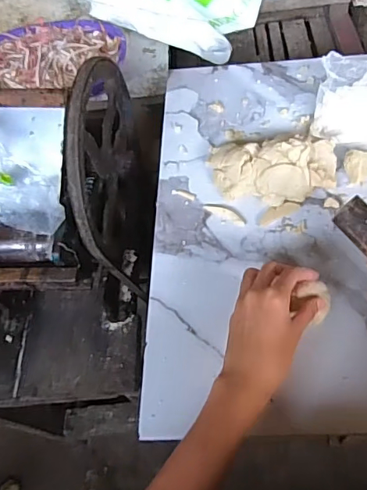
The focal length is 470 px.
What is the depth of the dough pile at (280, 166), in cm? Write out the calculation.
Opposite edges: (212, 180), (337, 165)
Real size ≈ 14.8 cm
Size in pixels = sqrt((337 - 212)^2 + (180 - 165)^2) = 126 px
Depth = focal length * real size / size in pixels = 470 * 14.8 / 126 = 55.2 cm
